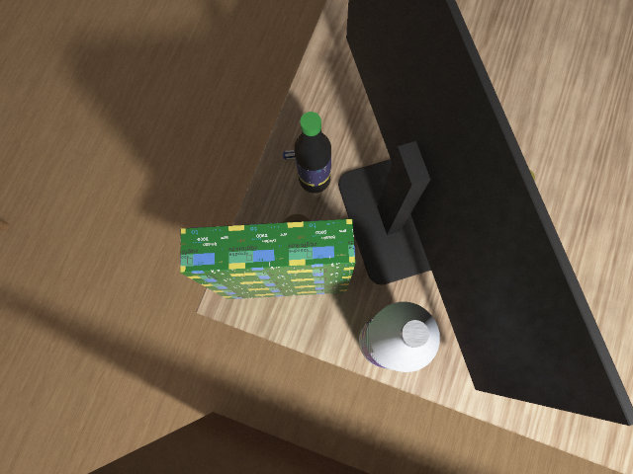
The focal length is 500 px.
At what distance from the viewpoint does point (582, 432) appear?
0.81m

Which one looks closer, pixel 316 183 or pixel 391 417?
pixel 316 183

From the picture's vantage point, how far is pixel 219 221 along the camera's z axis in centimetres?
154.9

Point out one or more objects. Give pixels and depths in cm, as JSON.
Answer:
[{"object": "monitor", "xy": [470, 213], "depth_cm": 53.3}, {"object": "box", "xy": [270, 258], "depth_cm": 59.5}, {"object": "bottle", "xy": [401, 338], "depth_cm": 56.6}]

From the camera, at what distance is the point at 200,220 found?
1.55 metres

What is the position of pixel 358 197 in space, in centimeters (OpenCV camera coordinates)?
(7.7, -7.1, 90.6)

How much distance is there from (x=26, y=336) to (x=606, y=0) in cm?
171.6

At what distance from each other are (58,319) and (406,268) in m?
1.14

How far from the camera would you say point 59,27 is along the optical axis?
1.73 metres

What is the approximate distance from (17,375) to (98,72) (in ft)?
3.29

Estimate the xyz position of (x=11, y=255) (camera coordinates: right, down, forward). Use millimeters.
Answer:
(-948, 57, 1538)

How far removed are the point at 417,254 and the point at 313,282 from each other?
0.24 m

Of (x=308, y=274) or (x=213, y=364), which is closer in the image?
(x=308, y=274)

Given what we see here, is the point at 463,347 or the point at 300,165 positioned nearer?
the point at 463,347

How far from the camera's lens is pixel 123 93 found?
1.66 metres

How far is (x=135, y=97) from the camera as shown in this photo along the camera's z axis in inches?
65.20

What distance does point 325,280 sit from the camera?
723 mm

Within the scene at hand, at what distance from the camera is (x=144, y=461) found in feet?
2.64
